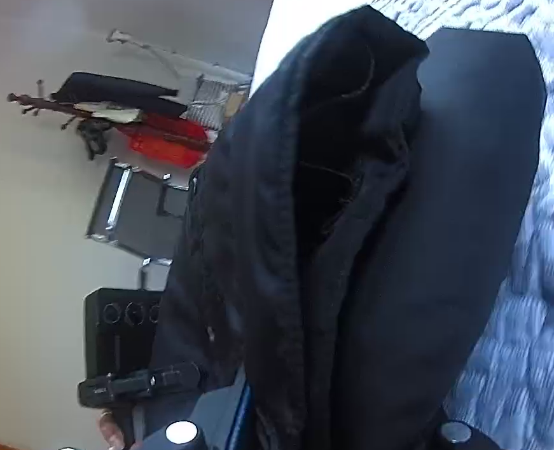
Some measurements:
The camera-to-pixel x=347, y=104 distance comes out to ten centimetres.
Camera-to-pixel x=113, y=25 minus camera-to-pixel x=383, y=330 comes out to two hundred thirty-four centimetres.
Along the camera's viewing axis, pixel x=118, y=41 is two hundred forty-eight centimetres out.
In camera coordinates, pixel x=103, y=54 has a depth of two hundred forty-three centimetres.
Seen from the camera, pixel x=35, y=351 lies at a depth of two hundred six centimetres.
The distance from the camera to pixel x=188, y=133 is two hundred thirty-eight centimetres.
